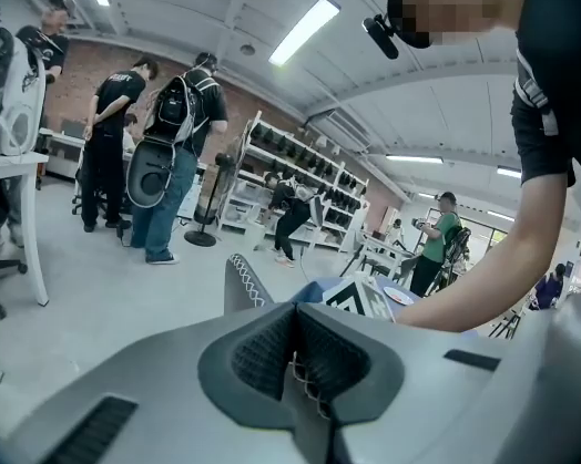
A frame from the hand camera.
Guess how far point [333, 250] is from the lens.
4.33 meters
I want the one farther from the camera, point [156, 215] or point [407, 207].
Point [407, 207]
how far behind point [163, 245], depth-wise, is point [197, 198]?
1.16 meters
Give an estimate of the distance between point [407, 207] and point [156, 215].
7.19 meters
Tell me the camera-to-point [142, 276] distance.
1.07 meters
